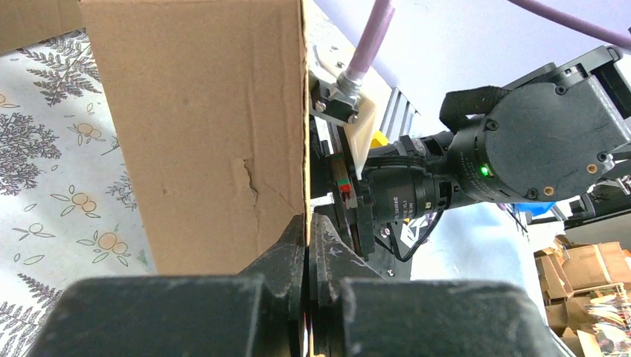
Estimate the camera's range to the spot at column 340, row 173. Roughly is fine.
20 cm

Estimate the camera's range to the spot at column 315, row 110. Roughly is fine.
17 cm

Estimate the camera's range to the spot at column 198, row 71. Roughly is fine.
13 cm

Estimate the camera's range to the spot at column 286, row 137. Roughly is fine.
14 cm

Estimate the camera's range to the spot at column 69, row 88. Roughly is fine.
26 cm

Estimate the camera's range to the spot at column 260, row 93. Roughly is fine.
13 cm

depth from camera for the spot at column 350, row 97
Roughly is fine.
17 cm

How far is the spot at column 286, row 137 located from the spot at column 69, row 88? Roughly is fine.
24 cm

